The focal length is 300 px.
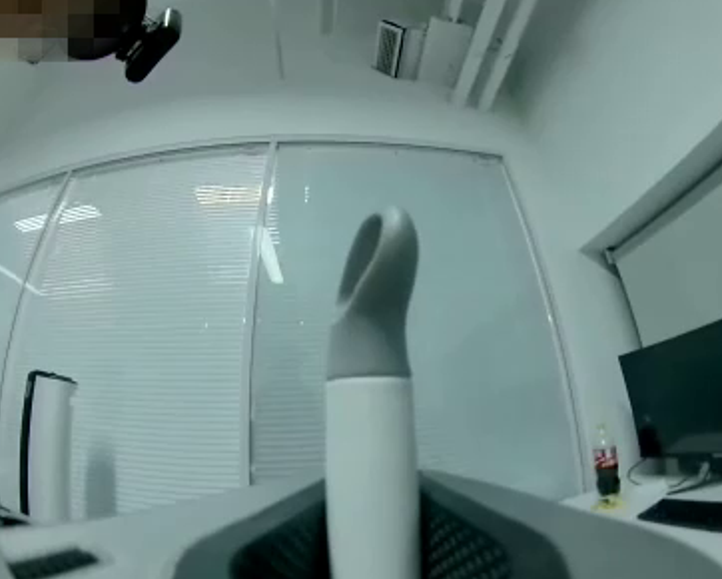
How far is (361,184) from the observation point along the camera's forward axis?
1.266 meters

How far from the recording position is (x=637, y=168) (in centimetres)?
83.5

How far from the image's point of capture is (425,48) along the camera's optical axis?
1.476 m

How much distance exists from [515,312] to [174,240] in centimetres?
134.9

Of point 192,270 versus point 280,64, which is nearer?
point 192,270

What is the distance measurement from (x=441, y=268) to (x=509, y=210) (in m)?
0.487

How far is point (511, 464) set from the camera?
81.4cm

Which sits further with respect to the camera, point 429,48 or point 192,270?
point 429,48

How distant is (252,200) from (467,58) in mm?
1283

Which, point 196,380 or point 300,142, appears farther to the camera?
point 300,142

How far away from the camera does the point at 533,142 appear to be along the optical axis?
58.71 inches

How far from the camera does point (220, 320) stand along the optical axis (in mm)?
985

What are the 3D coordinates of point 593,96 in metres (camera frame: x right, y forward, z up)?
(0.988, 1.007, 0.886)

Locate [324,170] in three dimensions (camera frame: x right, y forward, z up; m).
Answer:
(-0.164, 1.290, 0.517)

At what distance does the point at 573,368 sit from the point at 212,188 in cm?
162.2

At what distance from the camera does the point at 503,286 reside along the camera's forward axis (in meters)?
1.095

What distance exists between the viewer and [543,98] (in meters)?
1.362

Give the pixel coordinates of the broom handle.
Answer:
(373,456)
